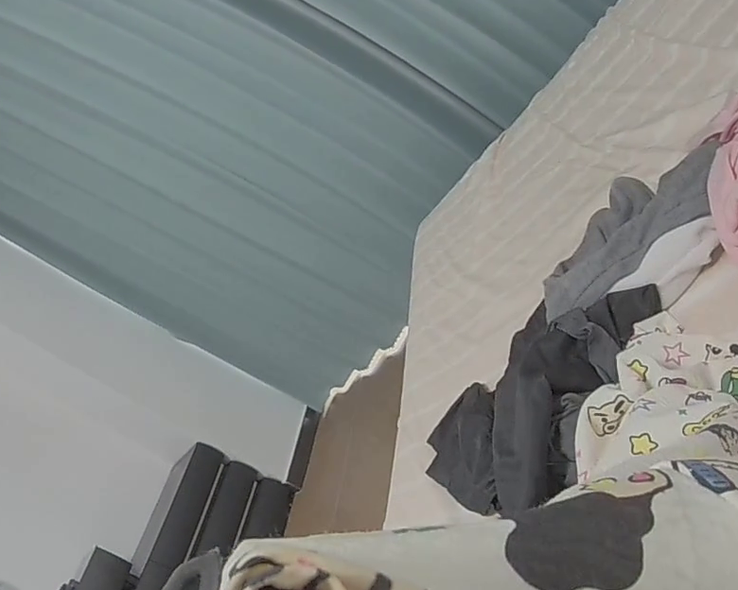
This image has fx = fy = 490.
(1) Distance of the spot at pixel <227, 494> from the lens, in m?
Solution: roughly 2.035 m
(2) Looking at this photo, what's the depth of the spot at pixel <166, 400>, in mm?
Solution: roughly 2107 mm
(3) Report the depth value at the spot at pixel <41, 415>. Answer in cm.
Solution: roughly 196.6 cm
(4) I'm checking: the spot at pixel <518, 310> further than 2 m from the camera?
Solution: no
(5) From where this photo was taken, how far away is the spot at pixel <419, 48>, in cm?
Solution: roughly 139.7 cm
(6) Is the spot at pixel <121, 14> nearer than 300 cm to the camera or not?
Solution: yes
